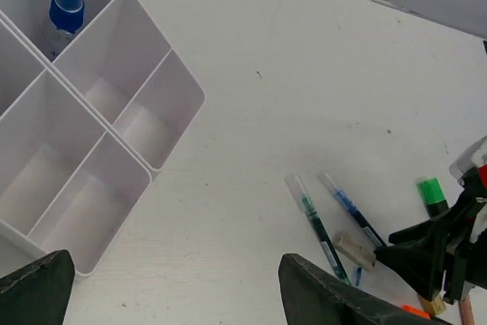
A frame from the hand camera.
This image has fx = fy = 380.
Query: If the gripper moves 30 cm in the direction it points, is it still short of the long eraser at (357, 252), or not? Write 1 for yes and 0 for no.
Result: 0
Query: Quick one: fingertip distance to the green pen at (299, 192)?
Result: That's about 316 mm.
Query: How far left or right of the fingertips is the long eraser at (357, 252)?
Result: Probably 196 mm to the right.
